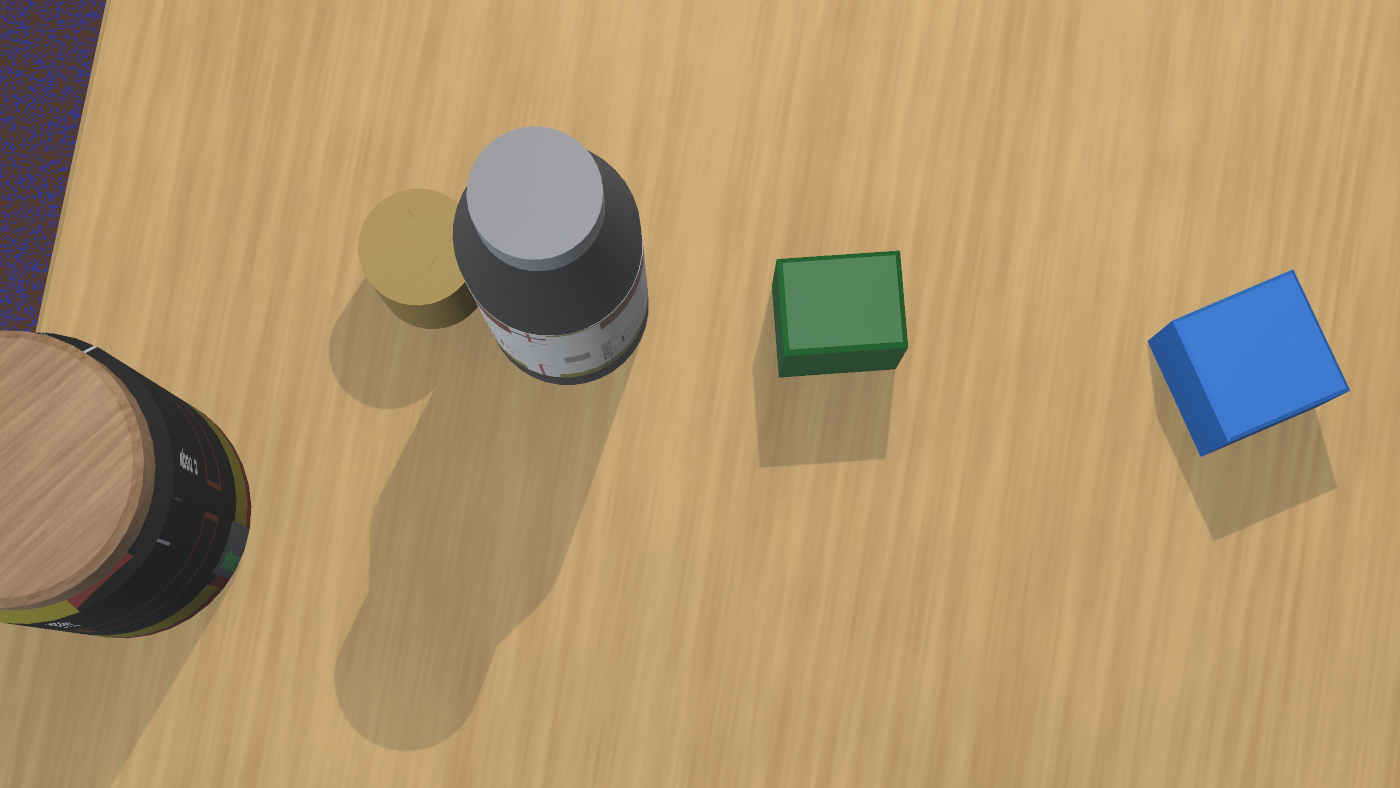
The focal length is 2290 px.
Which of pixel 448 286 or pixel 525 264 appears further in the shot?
pixel 448 286

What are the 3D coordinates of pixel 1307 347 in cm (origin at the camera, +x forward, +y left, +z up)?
(60.3, -16.0, 1.2)

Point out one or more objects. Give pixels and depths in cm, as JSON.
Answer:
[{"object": "cylinder", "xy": [416, 259], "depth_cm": 60.4}, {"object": "bottle", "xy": [553, 255], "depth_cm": 50.1}]

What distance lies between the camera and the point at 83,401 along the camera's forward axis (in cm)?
51.5

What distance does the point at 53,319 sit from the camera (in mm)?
639

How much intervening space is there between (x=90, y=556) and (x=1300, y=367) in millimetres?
311

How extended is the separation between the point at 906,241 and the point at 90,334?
0.753 ft

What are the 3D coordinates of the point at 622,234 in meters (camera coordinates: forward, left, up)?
(0.533, 0.018, 0.037)

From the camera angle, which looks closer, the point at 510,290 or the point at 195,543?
the point at 510,290

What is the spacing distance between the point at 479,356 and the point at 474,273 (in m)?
0.104

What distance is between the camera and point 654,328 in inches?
25.17

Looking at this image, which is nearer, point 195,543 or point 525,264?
point 525,264

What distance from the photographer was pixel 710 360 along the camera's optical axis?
2.094 ft

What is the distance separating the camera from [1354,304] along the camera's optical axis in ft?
2.103

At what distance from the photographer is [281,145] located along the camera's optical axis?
64.6 cm

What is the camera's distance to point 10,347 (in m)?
0.516

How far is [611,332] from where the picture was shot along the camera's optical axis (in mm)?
580

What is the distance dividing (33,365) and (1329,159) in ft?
1.175
